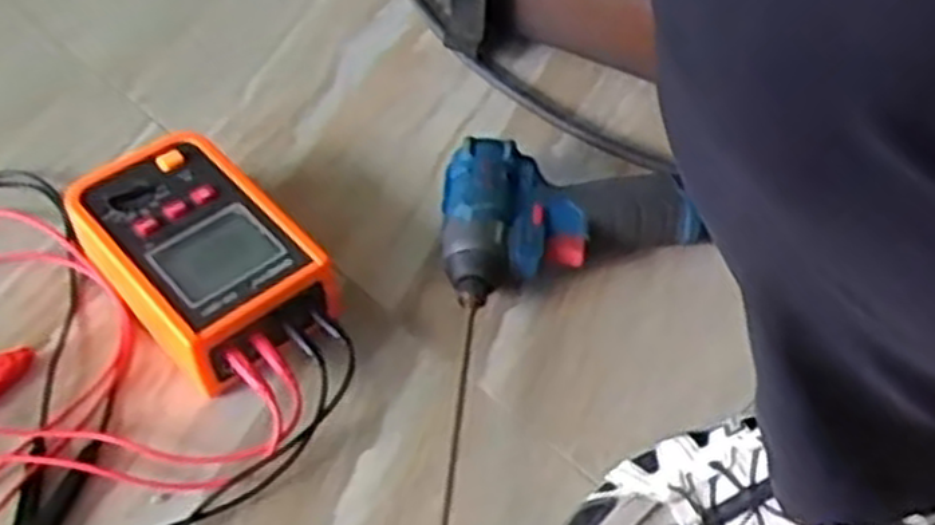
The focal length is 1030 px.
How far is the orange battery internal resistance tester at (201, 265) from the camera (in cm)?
64.6
